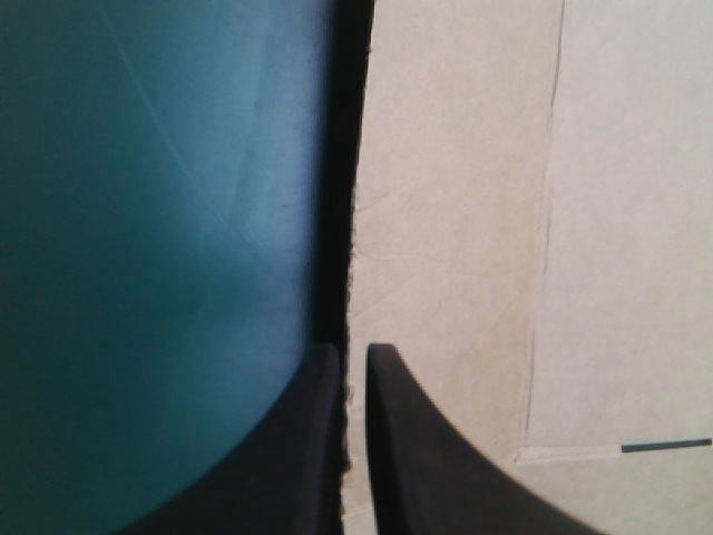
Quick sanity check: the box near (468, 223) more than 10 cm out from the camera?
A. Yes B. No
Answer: A. Yes
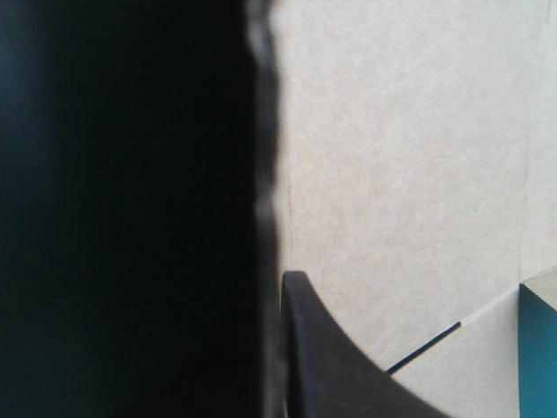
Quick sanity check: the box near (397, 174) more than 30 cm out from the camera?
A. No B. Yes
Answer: A. No
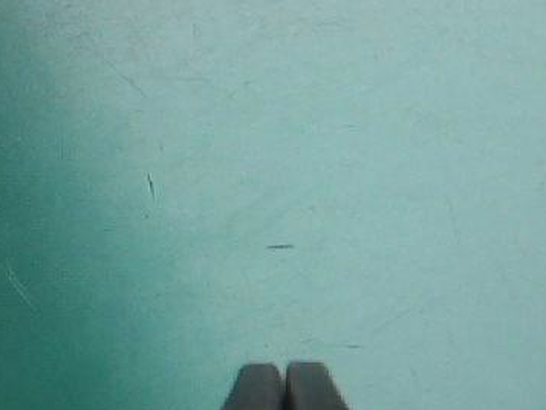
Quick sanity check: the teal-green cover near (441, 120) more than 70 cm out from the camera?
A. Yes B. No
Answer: B. No
